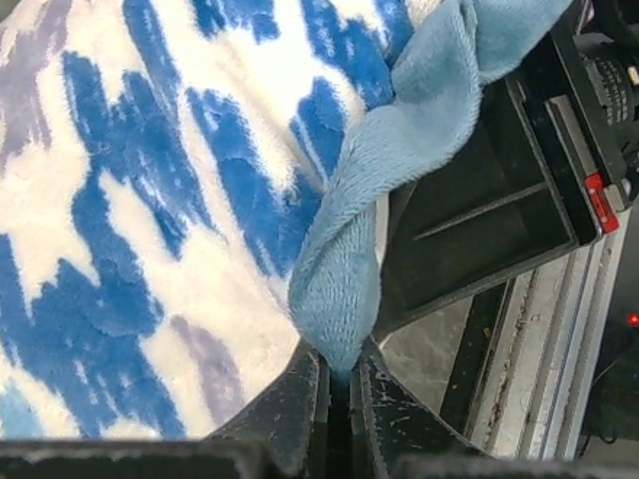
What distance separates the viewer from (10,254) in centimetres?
19.0

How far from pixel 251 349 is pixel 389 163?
0.067 metres

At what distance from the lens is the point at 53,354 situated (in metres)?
0.181

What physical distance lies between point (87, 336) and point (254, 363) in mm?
57

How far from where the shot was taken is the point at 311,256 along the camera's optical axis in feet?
0.413

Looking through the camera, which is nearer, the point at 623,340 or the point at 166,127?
the point at 166,127

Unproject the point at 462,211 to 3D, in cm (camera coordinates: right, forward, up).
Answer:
(4.6, 18.1, 0.9)

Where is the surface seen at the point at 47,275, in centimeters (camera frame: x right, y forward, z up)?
(-8.6, 18.4, -1.1)

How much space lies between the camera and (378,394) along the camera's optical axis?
97 mm

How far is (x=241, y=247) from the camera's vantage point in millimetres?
158

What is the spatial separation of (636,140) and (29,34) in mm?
238

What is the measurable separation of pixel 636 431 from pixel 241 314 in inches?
40.73

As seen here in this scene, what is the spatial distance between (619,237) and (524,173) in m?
0.395

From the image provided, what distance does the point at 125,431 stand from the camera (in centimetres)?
16.9

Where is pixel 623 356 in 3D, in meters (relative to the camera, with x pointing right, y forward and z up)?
(0.506, 0.909, -0.194)

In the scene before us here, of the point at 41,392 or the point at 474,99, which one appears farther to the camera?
the point at 41,392

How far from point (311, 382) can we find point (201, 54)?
0.358ft

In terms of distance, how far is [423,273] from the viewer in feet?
0.578

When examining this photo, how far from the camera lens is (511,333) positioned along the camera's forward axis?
0.481m

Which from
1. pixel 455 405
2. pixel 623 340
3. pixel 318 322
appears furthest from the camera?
pixel 623 340

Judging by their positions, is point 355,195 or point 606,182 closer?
point 355,195

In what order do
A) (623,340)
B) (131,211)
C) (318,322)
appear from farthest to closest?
(623,340)
(131,211)
(318,322)

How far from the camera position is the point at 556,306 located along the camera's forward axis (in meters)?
0.490
